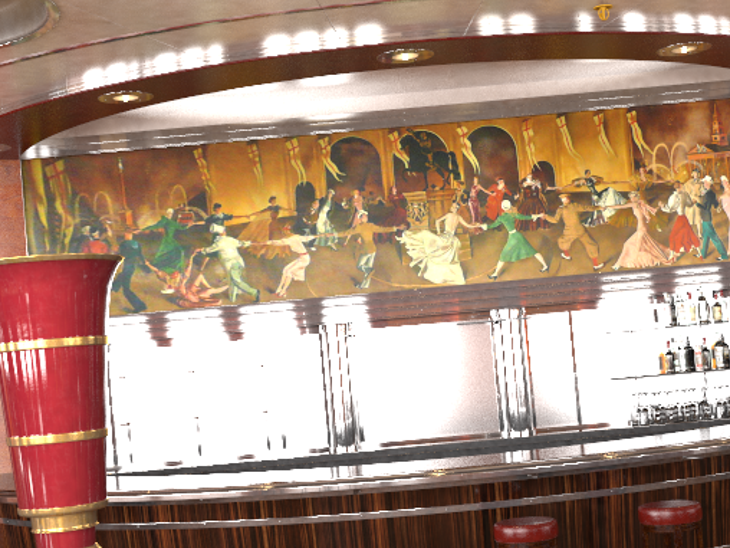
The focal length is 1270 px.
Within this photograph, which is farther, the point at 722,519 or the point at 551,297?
the point at 551,297

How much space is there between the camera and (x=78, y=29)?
22.9ft

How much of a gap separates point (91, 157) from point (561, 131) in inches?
151

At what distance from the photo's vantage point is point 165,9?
6.71 m

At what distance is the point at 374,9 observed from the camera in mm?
7028

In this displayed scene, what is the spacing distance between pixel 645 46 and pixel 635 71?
209 cm

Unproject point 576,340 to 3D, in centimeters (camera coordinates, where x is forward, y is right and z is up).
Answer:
(1046, 175, -55)

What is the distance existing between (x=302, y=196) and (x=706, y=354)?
352 cm

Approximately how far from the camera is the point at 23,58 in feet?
24.5

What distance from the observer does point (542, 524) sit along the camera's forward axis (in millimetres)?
6696

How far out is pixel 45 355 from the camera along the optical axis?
120 inches

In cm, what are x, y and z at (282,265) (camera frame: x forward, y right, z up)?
(1037, -67, 7)

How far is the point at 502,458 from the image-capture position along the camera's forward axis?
7499 millimetres

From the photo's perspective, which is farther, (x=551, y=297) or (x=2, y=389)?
(x=551, y=297)

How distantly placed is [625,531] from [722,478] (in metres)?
0.72

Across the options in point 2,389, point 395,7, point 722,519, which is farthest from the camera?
point 722,519

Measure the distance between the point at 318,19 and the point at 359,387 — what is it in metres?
4.09

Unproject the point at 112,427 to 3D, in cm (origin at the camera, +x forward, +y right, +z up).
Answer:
(1053, -207, -127)

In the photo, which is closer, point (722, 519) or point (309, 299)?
point (722, 519)

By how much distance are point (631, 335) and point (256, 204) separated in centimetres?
326

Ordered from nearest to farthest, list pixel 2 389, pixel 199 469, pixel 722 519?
pixel 2 389 < pixel 722 519 < pixel 199 469

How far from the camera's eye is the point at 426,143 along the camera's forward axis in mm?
10395

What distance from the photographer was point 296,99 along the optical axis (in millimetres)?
10283
